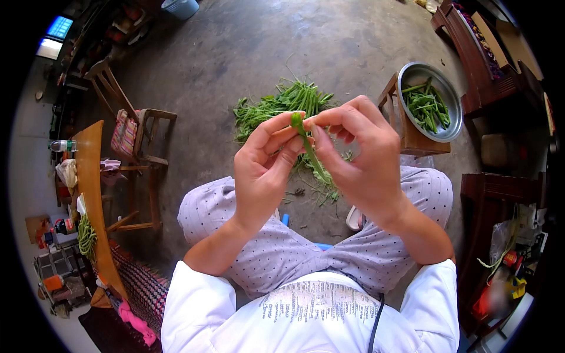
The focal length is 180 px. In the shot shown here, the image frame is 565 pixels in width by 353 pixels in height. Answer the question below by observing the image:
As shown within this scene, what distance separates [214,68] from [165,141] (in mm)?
545

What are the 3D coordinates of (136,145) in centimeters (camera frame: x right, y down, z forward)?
(-74.5, -15.6, 67.5)

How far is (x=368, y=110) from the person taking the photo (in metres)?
0.143

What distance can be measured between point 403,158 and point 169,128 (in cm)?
128.4

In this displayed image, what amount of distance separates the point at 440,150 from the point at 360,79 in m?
0.508

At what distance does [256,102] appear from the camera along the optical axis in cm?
82.6

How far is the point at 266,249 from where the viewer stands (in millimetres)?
401

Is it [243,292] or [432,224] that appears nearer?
[432,224]

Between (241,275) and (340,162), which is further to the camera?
(241,275)

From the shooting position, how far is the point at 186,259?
0.270 meters

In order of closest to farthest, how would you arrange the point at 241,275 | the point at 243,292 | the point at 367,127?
the point at 367,127 < the point at 241,275 < the point at 243,292

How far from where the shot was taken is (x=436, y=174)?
255 millimetres

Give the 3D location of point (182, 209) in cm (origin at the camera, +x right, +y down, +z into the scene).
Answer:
(-20.8, 6.6, 32.4)

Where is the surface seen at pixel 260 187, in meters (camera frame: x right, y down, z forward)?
(-0.025, 0.010, 0.182)

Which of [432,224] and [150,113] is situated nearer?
[432,224]

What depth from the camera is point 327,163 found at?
16.4 centimetres

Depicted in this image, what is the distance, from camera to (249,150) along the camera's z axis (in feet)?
0.593

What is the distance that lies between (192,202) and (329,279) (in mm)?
348

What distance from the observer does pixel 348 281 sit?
36.9 cm

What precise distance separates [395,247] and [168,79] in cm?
148.2

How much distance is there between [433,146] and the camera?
0.431 m

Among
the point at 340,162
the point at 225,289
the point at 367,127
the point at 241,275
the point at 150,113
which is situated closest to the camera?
the point at 367,127

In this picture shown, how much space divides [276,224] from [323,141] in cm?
36.9
